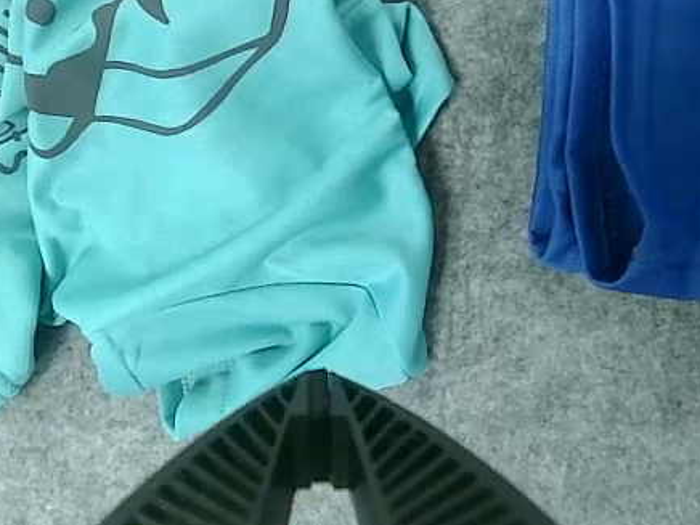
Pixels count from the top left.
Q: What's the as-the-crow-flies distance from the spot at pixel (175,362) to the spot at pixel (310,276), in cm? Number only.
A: 5.8
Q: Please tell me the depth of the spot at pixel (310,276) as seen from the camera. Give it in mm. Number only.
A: 250
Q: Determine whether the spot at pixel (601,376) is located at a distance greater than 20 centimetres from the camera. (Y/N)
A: Y
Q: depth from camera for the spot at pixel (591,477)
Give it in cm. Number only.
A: 25.6
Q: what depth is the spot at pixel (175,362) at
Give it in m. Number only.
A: 0.261
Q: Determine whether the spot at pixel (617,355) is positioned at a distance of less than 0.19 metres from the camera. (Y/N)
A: N
